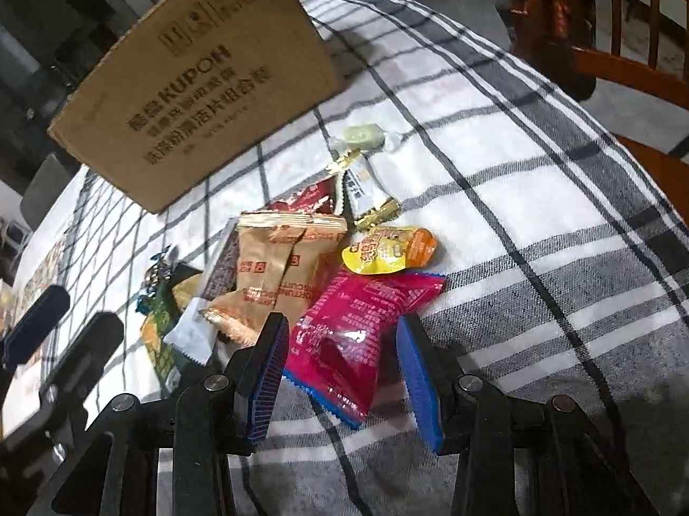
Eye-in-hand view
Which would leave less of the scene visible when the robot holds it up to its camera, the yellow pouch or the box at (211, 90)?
The box

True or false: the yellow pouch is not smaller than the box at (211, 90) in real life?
False

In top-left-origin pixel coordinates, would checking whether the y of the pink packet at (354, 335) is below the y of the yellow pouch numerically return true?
No

